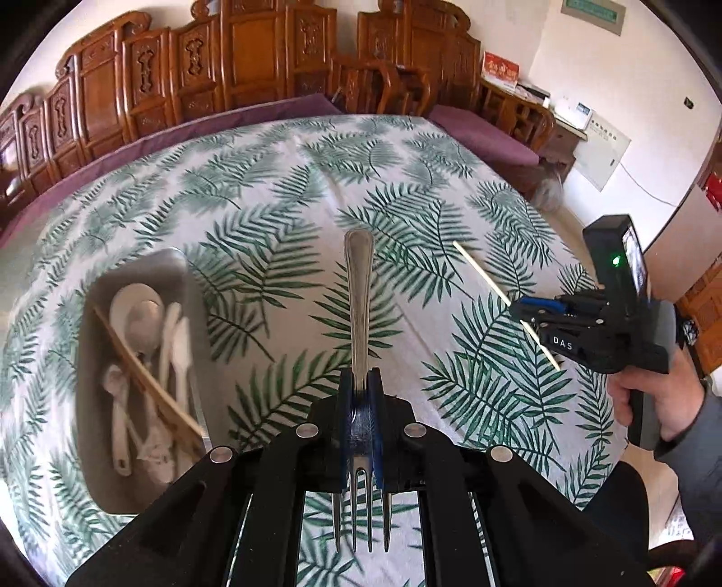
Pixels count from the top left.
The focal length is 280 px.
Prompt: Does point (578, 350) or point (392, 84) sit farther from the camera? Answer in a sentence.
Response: Point (392, 84) is the farther one.

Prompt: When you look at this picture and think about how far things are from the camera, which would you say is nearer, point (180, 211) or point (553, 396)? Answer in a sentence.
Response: Point (553, 396) is closer to the camera.

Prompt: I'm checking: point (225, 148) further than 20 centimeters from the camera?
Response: Yes

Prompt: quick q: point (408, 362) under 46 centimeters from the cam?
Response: Yes

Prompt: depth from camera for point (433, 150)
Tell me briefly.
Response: Looks like 47.7 centimeters.

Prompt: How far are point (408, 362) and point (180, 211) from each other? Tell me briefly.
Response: About 34.6 centimeters.

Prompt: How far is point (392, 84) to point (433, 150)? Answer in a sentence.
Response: My estimate is 29.0 centimeters.

